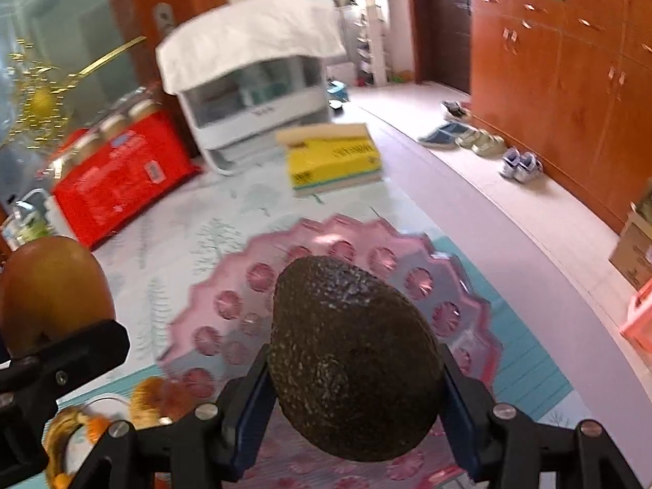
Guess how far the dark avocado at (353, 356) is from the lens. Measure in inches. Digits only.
3.1
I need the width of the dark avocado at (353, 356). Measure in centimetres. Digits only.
5.5
